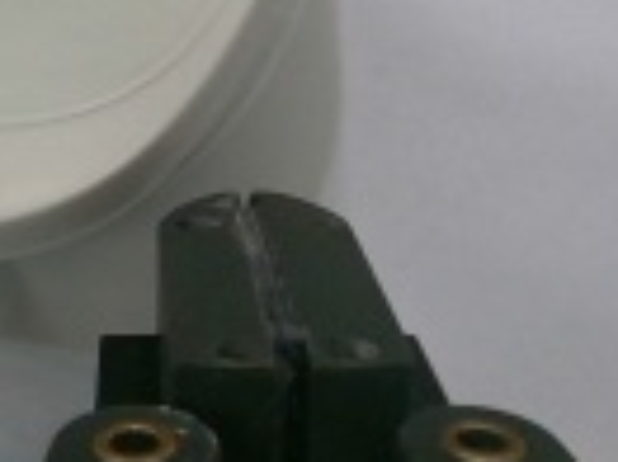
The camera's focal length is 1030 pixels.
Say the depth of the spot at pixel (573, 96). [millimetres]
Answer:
242
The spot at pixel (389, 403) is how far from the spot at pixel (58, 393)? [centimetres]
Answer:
13.9
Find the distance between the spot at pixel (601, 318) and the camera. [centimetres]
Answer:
21.0
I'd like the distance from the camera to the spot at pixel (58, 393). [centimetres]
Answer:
20.6
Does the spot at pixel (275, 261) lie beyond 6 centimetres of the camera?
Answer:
yep
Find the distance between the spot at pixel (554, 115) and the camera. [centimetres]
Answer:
23.9
